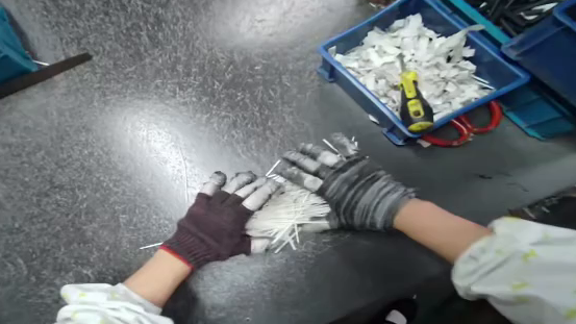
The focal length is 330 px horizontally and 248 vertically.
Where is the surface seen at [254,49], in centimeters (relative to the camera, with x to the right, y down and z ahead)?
(-5.6, -21.6, 51.6)

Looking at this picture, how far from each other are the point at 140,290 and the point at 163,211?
0.513 ft

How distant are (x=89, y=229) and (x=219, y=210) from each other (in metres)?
0.208

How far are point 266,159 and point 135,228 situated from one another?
0.228 metres

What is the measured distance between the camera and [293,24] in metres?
0.532

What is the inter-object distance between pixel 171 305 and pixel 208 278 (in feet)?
0.245

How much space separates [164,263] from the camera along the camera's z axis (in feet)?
1.148

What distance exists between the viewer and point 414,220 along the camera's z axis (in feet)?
1.249

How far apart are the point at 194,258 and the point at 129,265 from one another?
0.426 feet

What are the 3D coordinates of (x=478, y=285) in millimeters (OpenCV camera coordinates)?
(161, 144, 308)

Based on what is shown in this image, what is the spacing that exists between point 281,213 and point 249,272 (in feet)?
0.378

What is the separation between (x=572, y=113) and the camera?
0.447 metres

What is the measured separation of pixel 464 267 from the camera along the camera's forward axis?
31.8 cm

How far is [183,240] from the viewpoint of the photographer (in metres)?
0.369

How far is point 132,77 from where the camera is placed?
1.603ft

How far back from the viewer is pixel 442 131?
508mm

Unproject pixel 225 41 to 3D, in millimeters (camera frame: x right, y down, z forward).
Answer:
(-98, -234, 514)

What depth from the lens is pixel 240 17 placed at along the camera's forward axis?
0.528 meters
